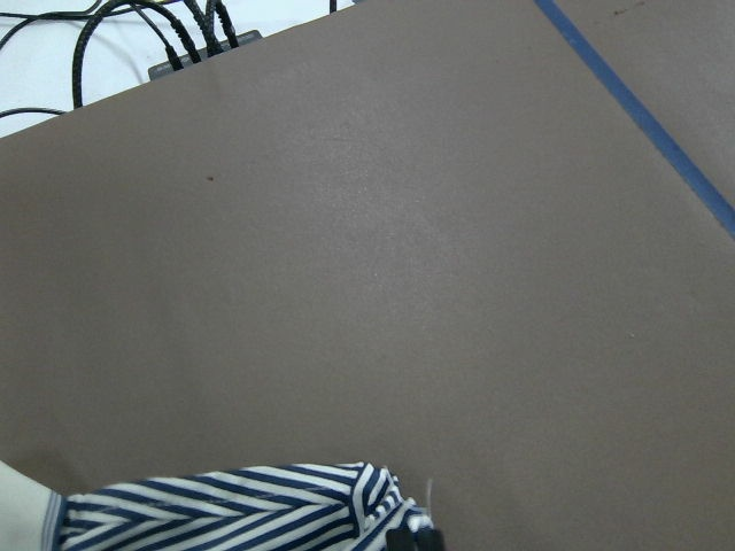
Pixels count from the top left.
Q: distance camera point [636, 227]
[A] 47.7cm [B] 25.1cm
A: B
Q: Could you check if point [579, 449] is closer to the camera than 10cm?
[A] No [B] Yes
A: A
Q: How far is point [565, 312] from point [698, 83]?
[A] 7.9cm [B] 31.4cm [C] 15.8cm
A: C
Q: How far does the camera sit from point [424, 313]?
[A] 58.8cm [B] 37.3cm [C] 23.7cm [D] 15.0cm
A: C
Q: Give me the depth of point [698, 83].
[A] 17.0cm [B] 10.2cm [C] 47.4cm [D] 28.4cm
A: D
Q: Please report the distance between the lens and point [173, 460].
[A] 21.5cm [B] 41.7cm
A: A
